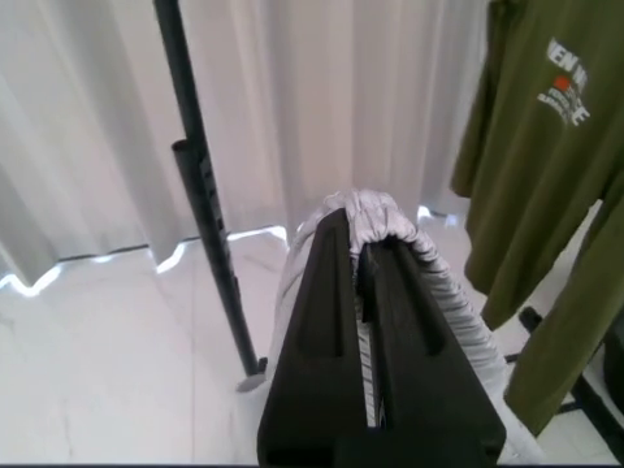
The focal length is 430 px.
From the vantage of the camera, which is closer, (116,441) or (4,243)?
(116,441)

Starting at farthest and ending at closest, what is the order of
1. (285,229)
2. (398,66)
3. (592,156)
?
(285,229)
(398,66)
(592,156)

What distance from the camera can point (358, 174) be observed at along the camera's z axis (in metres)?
1.36

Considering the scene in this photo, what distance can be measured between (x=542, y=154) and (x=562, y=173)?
0.157ft

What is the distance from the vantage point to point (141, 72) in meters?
1.04

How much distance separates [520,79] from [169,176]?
0.99m

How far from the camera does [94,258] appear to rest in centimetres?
138.3

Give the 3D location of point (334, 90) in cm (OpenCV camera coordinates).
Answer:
(6.4, -39.6, 116.1)

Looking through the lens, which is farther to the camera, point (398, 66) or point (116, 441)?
point (398, 66)

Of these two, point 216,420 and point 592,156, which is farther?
point 216,420

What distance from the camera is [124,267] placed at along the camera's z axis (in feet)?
4.45

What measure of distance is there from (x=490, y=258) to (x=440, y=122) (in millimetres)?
694

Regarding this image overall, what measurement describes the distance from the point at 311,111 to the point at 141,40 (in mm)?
461

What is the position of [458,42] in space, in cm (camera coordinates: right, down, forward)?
(38.3, -50.2, 109.4)

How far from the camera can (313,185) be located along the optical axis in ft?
4.45

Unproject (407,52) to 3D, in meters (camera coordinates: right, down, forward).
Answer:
(0.257, -0.486, 1.123)

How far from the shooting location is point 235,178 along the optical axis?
4.226 feet

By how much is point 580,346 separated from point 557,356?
1.29 inches

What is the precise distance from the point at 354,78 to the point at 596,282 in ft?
2.91

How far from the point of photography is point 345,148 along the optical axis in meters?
1.29

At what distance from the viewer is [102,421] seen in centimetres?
98.7

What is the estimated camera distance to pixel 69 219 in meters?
1.27

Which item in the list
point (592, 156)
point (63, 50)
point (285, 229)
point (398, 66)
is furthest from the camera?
point (285, 229)
